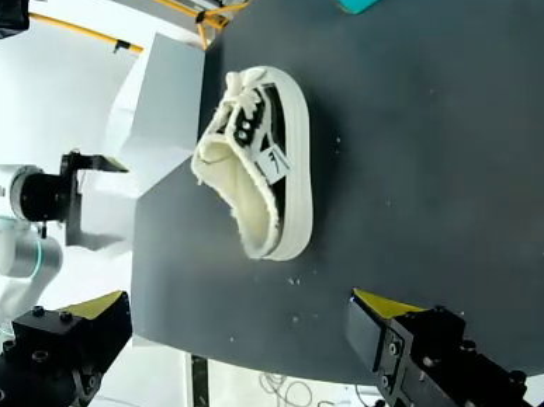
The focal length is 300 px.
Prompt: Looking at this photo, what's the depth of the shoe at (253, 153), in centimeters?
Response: 30.4 cm

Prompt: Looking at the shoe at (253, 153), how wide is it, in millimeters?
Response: 135 mm

